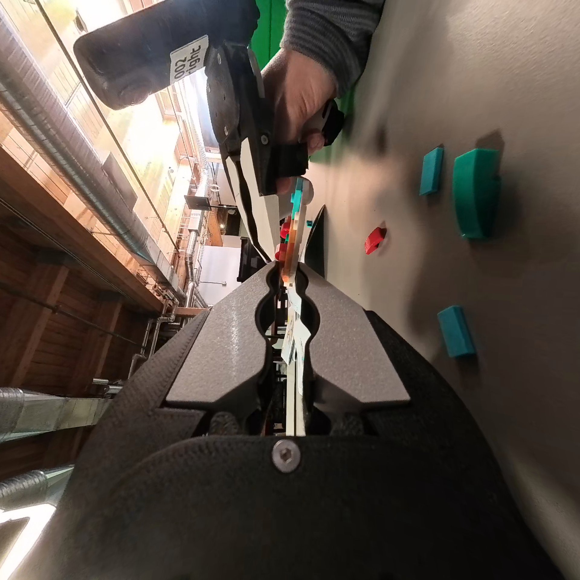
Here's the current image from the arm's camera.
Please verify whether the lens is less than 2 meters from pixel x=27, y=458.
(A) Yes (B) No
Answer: B
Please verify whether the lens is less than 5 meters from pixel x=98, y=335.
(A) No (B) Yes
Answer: B
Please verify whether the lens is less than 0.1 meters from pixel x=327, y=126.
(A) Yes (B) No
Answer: B
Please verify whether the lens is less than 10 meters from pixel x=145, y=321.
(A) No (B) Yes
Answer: B
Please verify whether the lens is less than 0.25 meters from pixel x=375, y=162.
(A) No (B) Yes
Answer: B
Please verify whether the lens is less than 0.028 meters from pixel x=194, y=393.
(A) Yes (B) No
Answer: B
